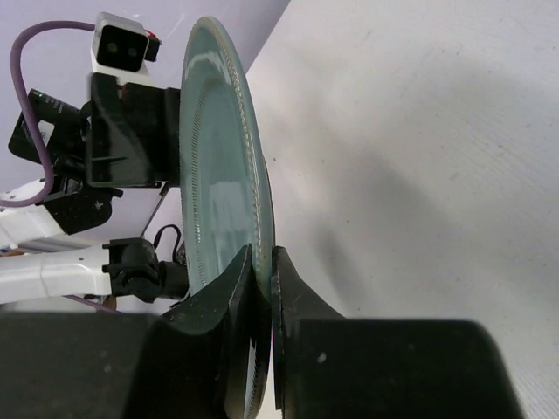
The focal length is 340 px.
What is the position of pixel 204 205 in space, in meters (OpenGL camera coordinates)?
(-0.056, 0.007, -0.257)

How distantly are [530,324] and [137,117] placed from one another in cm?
35.7

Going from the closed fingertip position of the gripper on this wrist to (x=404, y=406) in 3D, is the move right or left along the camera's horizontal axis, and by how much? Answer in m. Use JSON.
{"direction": "right", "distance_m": 0.017}

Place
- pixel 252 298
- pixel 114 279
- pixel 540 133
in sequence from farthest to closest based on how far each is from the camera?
1. pixel 114 279
2. pixel 540 133
3. pixel 252 298

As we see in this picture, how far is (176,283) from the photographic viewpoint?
56.5 cm

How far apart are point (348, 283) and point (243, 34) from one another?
544 mm

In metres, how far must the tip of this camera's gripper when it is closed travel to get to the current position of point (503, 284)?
0.20

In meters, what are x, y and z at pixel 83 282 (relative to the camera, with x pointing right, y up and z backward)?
(-0.284, -0.098, -0.490)

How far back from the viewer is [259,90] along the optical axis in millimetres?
617

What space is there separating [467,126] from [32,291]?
56.9 centimetres

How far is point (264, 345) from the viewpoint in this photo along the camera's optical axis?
0.381 ft

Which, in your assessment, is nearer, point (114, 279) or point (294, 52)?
point (114, 279)

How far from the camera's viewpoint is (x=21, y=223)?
15.96 inches

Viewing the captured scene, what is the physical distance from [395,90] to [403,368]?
394 millimetres

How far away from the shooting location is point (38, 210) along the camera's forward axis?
39.8cm

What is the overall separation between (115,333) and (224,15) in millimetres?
718

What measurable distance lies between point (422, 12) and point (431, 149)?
172mm

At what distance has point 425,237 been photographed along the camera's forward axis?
0.30 m

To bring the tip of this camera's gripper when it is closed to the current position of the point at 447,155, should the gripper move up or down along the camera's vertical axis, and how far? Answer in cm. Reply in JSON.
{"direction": "up", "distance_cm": 7.0}

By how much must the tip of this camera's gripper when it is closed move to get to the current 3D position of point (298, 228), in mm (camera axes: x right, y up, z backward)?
(30, -1, -289)

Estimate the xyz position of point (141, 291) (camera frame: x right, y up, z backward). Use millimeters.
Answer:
(-214, -118, -526)

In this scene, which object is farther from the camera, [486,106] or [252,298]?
[486,106]

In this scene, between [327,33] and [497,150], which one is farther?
[327,33]

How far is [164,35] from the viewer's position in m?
0.62

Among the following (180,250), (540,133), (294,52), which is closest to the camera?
(540,133)

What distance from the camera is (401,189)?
33.7 centimetres

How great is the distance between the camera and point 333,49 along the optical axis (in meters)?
0.48
